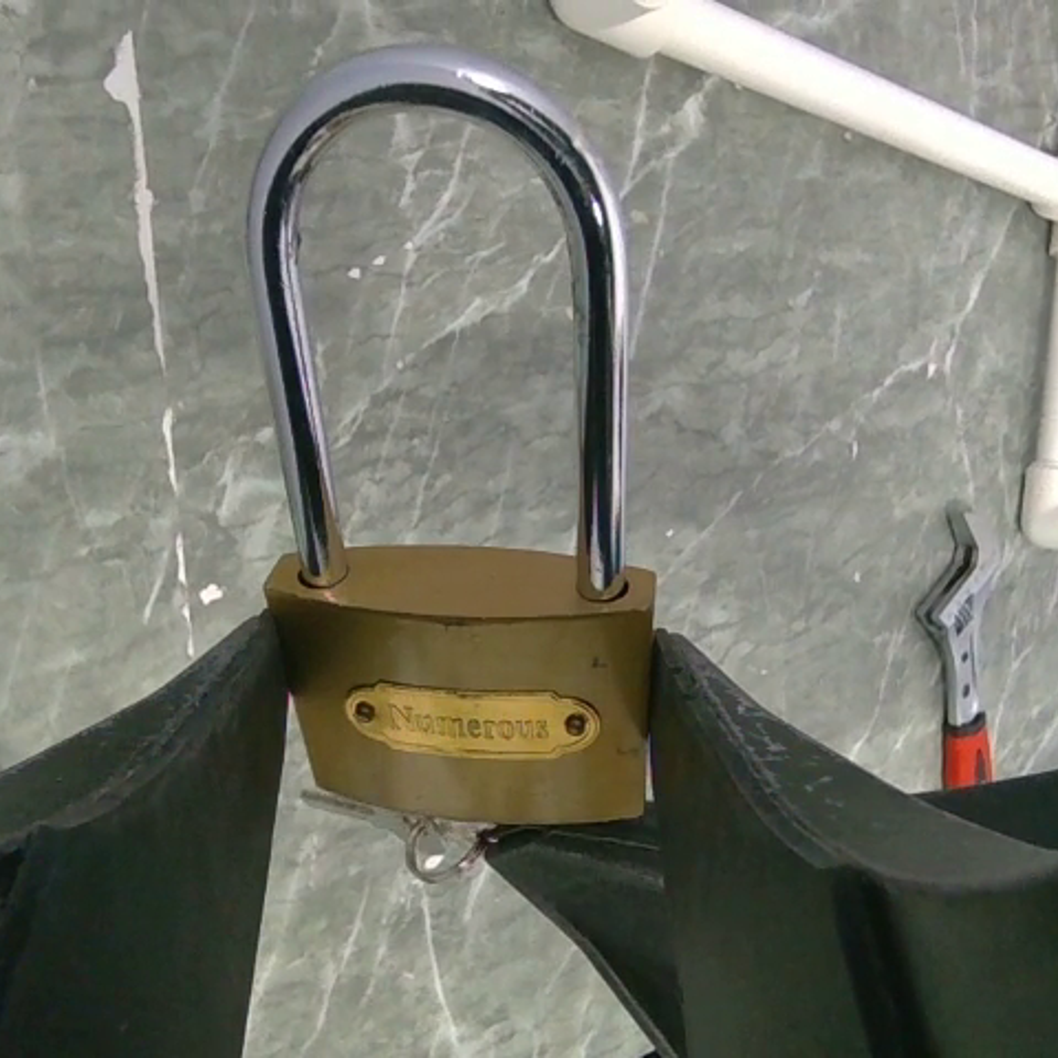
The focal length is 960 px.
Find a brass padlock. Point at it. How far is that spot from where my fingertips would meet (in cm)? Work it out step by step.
Where the fingertips would meet: pixel (478, 647), depth ~ 14.9 cm
Brass padlock: pixel (463, 649), depth ~ 13.3 cm
Forward = object depth - fingertip depth = 13.3 - 14.9 = -1.6 cm
Right of the fingertips ~ -0.1 cm
Down from the fingertips ~ -0.1 cm
Distance = sqrt(forward**2 + right**2 + down**2) = sqrt((-1.6)**2 + (-0.1)**2 + (-0.1)**2) = 1.6 cm
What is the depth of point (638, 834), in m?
0.162
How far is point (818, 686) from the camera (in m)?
0.493
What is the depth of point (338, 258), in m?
0.332
